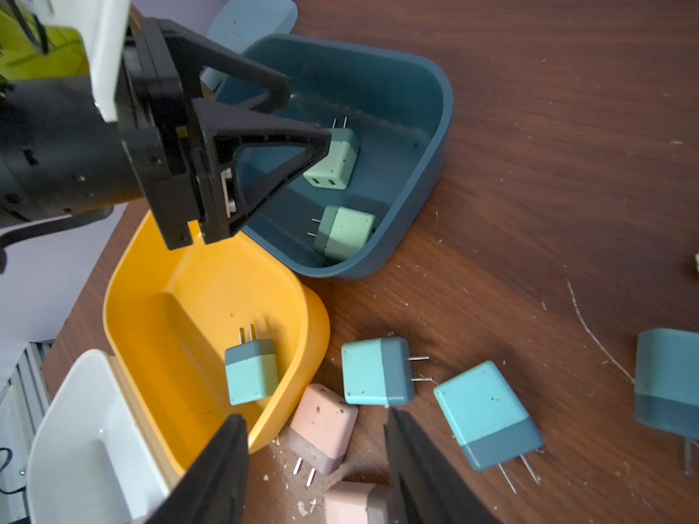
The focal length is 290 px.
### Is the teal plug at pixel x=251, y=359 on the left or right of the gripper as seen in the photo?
I'd say left.

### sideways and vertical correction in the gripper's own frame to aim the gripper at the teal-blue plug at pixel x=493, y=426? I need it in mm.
Go 105 mm right and 65 mm down.

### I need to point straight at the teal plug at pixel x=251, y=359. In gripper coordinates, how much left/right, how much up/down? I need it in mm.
In the gripper's own frame, pointing the fingers straight at the teal plug at pixel x=251, y=359 calls for a shift of 48 mm left and 90 mm down.

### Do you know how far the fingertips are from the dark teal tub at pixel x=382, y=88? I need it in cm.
My estimate: 24.8 cm.

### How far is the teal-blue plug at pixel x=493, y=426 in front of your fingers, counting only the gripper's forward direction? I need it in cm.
5.0 cm along the approach axis.

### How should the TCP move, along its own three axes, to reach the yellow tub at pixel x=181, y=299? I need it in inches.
It's 6.1 in left, 4.2 in down and 9.3 in forward.

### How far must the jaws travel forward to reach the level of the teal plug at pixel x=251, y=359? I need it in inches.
That'd be 4.9 in.

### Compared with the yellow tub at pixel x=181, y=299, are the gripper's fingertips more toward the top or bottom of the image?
The gripper's fingertips are nearer the bottom of the image than the yellow tub at pixel x=181, y=299.

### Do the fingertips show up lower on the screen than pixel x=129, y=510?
No.

